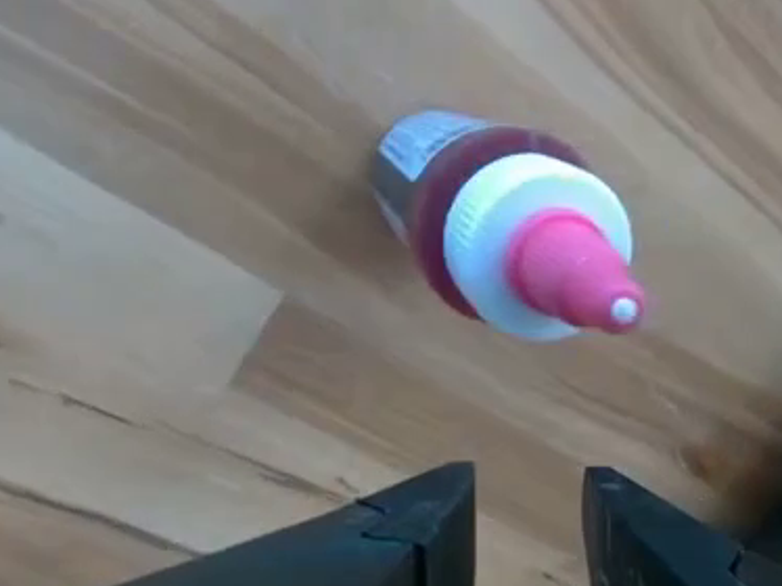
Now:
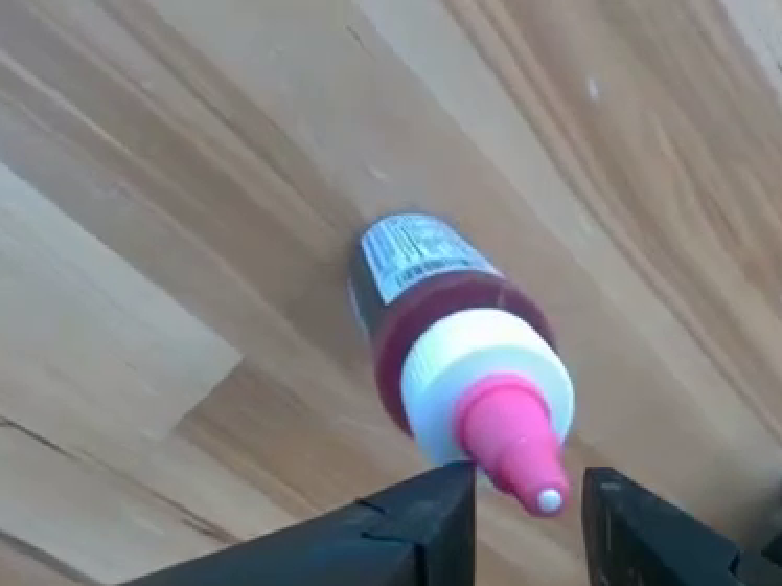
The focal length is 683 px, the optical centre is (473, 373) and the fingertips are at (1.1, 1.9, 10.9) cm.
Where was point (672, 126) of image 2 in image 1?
out of view
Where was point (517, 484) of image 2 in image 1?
[586, 300]
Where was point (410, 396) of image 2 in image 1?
[456, 259]
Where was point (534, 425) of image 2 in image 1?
[592, 246]
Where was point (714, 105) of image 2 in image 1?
out of view
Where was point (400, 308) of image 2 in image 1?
[428, 178]
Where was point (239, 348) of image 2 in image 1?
[278, 287]
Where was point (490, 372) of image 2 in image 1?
[533, 211]
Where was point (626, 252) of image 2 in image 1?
[653, 110]
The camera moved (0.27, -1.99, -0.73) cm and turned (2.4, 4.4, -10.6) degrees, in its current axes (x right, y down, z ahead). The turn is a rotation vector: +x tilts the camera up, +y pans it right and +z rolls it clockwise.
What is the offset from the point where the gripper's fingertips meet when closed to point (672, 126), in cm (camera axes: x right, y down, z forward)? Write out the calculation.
In image 1: out of view, so can't triangulate
Estimated depth ≈ 19.4 cm
Right of the camera = (x − centre x) × depth / focal length = (672 − 473) × 19.4 / 683 = 5.7 cm
Down from the camera = (y − centre y) × depth / focal length = (126 − 373) × 19.4 / 683 = -7.0 cm
Offset = (right, down, depth) − fingertips = (5.7, -7.0, 19.4) − (1.1, 1.9, 10.9) = (4.6, -8.9, 8.5) cm
If I closed now, would that point be between the fingertips? no
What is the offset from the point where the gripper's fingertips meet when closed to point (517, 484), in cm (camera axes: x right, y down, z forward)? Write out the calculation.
In image 1: (586, 300)
Lens distortion: small
Corrected for the turn = (586, 300) rotated by (-2.4, -4.4, 10.6) degrees = (541, 346)
Disparity in y = 346 − 484 = -138 px
Pixels from centre = 346 − 373 = -27 px
Depth = (focal length × move down − pixels from centre × move ahead) / disparity = (683 × (-1.99) − (-27) × (-0.73)) / (-138) = (-1359.17 − 19.71) / (-138) = -1378.88 / (-138) = 10.0 cm
Right of the camera = (x − centre x) × depth / focal length = (517 − 473) × 10.0 / 683 = 0.6 cm
Down from the camera = (y − centre y) × depth / focal length = (484 − 373) × 10.0 / 683 = 1.6 cm
Offset = (right, down, depth) − fingertips = (0.6, 1.6, 10.0) − (1.1, 1.9, 10.9) = (-0.5, -0.3, -0.9) cm
If I closed now, would that point be between the fingertips? yes
